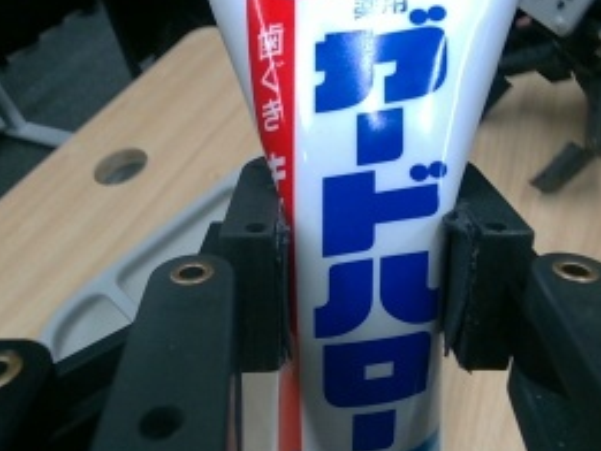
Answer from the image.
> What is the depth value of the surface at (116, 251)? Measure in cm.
about 38.9 centimeters
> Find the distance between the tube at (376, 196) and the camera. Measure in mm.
about 86 millimeters
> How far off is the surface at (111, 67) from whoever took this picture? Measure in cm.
about 194.3 centimeters
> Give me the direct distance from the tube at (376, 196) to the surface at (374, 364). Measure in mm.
about 32 millimeters
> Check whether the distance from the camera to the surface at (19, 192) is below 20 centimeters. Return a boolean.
false
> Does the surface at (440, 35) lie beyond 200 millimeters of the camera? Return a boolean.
false
